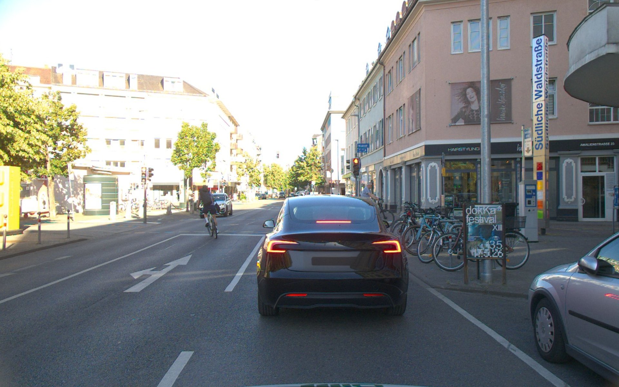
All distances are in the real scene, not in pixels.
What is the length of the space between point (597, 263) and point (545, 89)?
1437 centimetres

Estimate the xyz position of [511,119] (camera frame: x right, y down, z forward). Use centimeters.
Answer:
(984, -340, 2609)

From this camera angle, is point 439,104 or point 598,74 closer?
point 598,74

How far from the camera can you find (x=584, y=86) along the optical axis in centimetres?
1185

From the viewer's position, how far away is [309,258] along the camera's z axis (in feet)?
18.6

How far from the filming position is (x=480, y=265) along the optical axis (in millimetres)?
9030

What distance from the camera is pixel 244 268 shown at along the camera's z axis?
10.4 meters

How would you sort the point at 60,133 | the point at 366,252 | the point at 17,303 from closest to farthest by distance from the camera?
the point at 366,252 < the point at 17,303 < the point at 60,133

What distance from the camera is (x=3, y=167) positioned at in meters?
19.6

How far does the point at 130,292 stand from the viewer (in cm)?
811

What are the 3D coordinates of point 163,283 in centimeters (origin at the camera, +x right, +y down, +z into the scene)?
(-256, 151, 884)

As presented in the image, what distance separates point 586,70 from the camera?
33.4 ft

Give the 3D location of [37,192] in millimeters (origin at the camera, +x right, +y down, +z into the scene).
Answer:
(-20223, 153, 38005)

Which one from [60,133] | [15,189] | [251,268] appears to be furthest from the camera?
[60,133]

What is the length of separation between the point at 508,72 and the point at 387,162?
1348cm

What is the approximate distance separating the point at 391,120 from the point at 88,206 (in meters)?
22.2

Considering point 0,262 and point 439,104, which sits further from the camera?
point 439,104

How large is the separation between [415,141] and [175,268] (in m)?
21.7

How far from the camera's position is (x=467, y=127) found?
26760 millimetres

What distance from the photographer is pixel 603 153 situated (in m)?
24.8

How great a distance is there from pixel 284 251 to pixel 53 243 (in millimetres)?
13640

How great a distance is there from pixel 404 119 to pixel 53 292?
88.9 ft
